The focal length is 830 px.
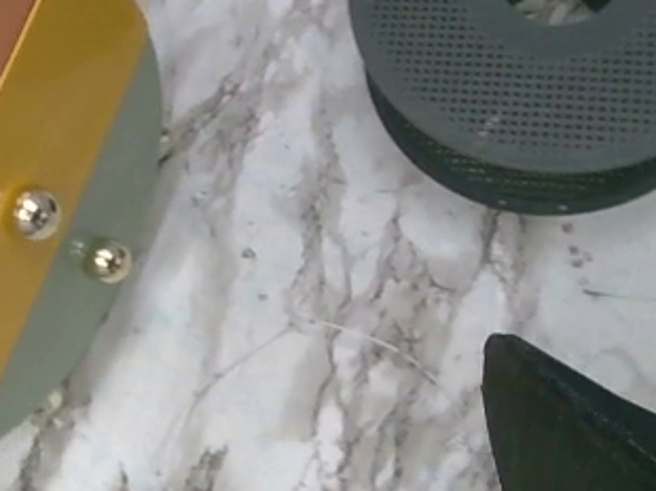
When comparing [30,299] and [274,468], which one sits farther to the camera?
[274,468]

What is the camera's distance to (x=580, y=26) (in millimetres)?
386

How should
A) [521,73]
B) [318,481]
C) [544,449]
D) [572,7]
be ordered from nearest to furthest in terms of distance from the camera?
[544,449] < [521,73] < [318,481] < [572,7]

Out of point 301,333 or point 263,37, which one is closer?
point 301,333

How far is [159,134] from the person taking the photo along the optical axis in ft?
1.413

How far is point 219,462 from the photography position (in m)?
0.426

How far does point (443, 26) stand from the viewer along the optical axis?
0.398 m

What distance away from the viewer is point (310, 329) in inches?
17.21

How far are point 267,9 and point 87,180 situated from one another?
17.8 centimetres

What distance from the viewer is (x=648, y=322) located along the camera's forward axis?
1.351 ft

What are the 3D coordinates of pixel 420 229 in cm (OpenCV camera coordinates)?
(4.8, -0.8, 44.2)

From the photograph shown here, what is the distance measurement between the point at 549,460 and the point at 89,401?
14.57 inches

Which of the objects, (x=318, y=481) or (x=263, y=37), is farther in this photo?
(x=263, y=37)

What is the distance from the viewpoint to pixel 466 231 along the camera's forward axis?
438mm

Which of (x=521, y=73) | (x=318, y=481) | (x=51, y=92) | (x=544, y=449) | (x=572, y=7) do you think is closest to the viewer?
(x=544, y=449)

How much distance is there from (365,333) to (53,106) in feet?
0.636

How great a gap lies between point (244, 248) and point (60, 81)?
0.154 m

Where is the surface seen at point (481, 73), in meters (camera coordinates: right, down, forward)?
(0.070, -0.079, 0.387)

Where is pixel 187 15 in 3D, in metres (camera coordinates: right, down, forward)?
(-0.086, -0.140, 0.500)

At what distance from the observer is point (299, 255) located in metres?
0.449

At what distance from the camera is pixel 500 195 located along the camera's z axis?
43.8 cm

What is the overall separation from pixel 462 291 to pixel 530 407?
1.006 ft

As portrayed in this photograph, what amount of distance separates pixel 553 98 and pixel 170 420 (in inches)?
9.84
